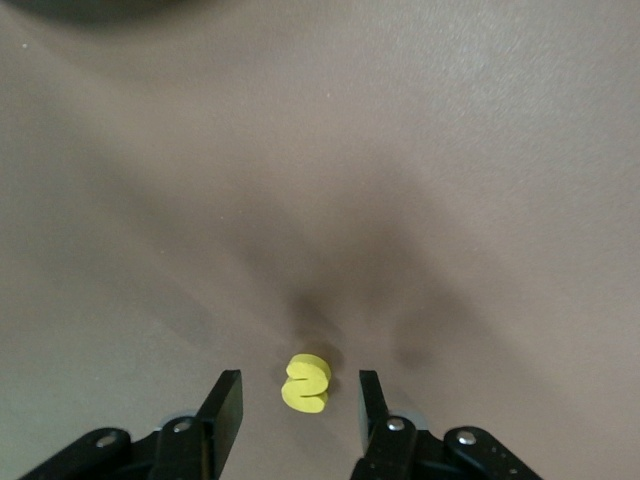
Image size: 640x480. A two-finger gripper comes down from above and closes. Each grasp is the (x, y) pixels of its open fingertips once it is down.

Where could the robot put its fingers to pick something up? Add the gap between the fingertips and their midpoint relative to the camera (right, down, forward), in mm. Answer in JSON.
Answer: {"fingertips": [[264, 366], [353, 392]], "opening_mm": 41, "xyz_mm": [-6, 60, 172]}

